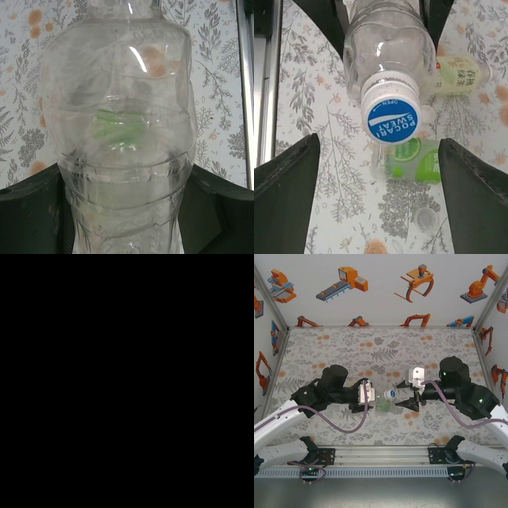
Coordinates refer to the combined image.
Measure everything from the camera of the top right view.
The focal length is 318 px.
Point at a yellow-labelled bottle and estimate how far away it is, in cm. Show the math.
Pixel: (461, 76)
Opposite edges: (462, 53), (462, 94)
Apparent size = 94 − 53 = 41 px
Real size ≈ 6.6 cm
Depth = focal length × real size ÷ apparent size = 318 × 6.6 ÷ 41 = 51.2 cm
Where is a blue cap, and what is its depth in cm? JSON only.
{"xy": [393, 113], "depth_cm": 15.2}
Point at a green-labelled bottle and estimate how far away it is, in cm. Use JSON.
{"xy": [417, 160], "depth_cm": 42.1}
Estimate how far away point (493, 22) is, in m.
0.604
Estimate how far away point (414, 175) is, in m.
0.419
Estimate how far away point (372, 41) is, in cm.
18.6
